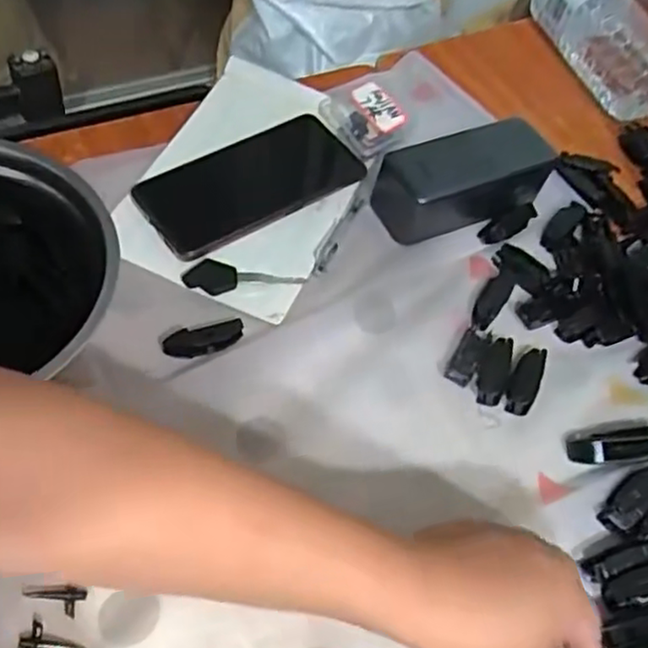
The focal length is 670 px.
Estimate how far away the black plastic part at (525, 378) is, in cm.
44.7
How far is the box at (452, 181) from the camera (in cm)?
51.1
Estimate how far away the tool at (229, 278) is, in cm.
46.1
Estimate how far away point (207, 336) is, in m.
0.429
